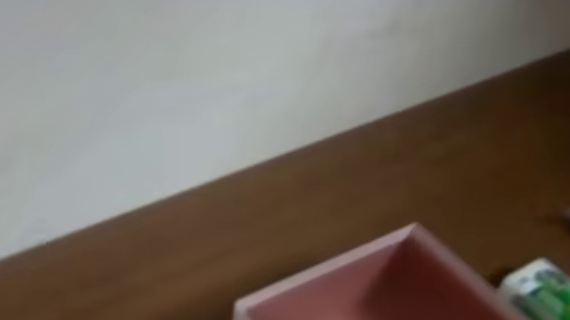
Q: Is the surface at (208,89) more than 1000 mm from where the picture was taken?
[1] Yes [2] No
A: [2]
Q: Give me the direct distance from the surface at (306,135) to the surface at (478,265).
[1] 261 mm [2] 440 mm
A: [1]
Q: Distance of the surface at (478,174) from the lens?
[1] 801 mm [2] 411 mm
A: [1]
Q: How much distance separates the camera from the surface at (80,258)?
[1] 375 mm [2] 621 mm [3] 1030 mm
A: [2]
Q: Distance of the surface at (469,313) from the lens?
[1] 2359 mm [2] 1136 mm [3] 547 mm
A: [3]
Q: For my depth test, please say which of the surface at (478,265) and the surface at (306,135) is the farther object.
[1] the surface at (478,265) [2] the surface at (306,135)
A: [2]
